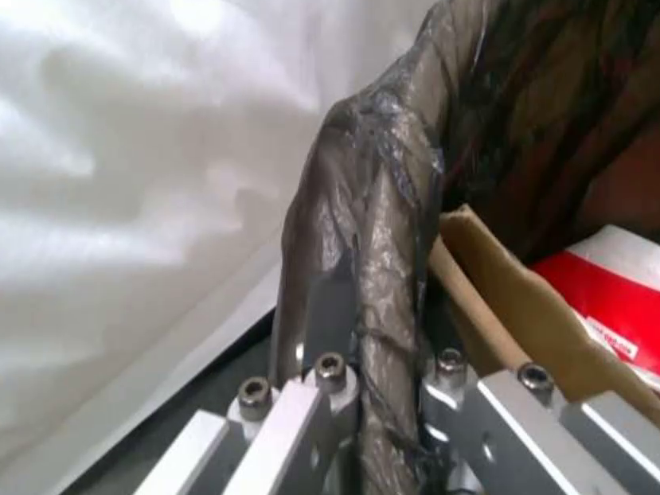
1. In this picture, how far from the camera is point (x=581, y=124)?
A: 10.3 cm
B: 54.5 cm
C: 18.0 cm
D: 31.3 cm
C
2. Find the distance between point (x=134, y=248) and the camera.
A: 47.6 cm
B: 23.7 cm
B
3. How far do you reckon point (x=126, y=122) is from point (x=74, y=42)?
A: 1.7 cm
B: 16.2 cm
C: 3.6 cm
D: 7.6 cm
C
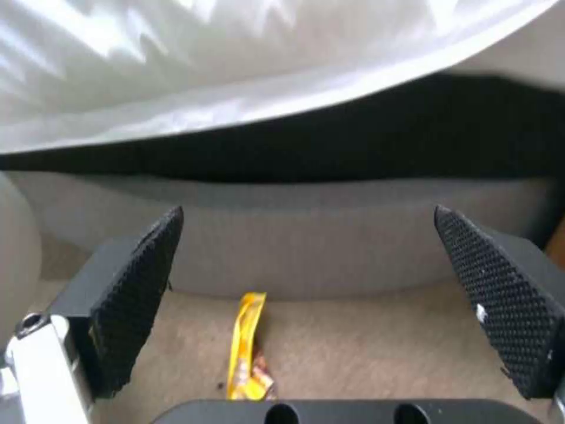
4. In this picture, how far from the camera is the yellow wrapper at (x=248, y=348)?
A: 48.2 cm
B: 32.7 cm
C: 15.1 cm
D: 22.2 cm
A
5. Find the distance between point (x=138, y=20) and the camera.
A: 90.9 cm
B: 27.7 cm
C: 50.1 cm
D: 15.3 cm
B
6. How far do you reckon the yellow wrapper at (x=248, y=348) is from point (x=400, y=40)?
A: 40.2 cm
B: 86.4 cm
A
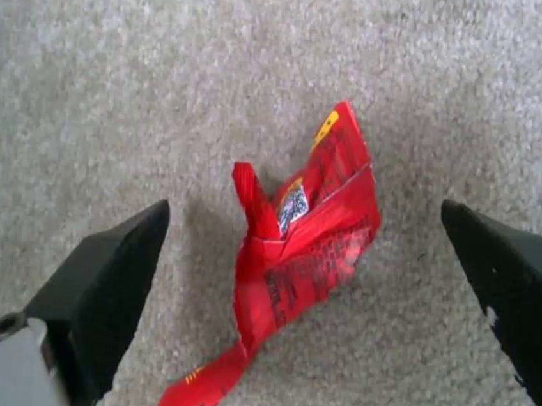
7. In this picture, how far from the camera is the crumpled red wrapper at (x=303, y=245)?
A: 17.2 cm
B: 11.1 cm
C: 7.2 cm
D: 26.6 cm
B
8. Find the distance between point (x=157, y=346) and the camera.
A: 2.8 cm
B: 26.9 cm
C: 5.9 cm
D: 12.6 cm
D
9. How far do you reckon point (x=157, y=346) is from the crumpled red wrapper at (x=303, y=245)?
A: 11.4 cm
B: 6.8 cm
B
